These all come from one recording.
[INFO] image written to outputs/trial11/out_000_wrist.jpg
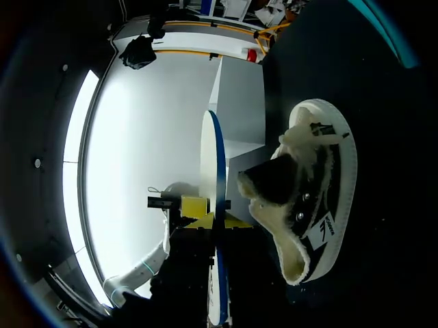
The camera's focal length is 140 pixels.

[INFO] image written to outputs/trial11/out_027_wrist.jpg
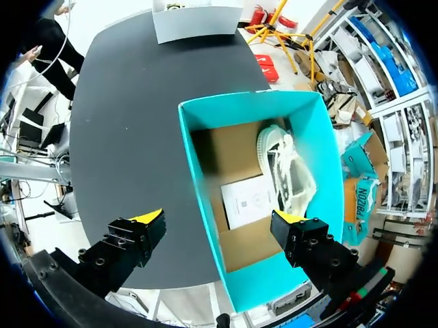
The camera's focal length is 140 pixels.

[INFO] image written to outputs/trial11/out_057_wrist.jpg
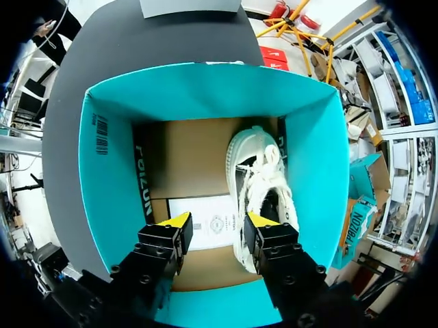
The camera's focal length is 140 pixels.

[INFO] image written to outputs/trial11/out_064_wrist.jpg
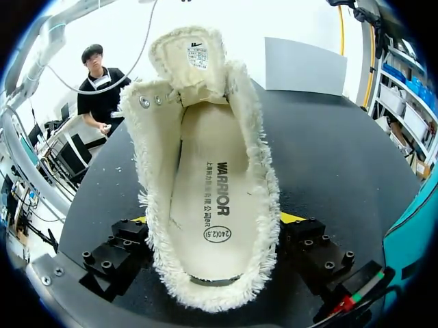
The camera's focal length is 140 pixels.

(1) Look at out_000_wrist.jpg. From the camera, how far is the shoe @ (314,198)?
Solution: 0.11 m
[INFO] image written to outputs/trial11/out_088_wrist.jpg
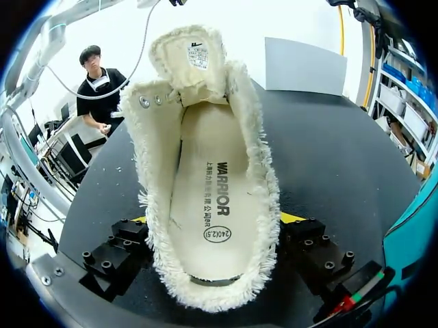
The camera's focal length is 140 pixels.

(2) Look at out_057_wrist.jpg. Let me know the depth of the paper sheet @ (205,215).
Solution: 0.25 m
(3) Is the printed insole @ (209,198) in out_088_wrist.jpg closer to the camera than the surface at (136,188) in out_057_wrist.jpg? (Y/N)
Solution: Y
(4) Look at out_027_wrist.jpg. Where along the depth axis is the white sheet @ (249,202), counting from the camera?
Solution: 0.34 m
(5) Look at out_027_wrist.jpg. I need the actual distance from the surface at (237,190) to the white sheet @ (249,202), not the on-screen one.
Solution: 0.04 m
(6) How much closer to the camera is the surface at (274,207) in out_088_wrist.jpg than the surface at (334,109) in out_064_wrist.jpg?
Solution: 0.16 m
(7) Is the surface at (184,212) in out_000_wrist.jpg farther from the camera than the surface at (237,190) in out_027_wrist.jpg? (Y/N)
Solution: N
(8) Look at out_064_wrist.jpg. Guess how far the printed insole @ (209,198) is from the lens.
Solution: 0.10 m
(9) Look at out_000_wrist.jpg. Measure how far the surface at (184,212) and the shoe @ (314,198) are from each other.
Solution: 0.13 m
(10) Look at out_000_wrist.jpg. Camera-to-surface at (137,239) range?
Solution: 1.51 m
